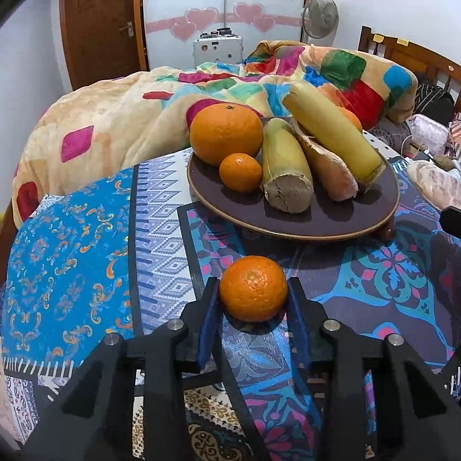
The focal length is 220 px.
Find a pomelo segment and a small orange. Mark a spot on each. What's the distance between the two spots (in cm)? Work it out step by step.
Pomelo segment: at (328, 170), depth ≈ 14.7 cm
Small orange: at (253, 287), depth ≈ 10.2 cm
Difference across the image ≈ 8.8 cm
Depth difference = 14.7 - 10.2 = 4.5 cm
Distance = √(difference across the image² + depth difference²) = √(8.8² + 4.5²) = 9.9 cm
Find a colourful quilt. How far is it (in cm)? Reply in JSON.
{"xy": [119, 117], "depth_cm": 35.9}
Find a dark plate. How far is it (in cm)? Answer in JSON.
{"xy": [289, 229], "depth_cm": 13.9}
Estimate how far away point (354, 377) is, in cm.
4.9
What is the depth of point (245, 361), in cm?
10.2
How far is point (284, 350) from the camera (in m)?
0.106
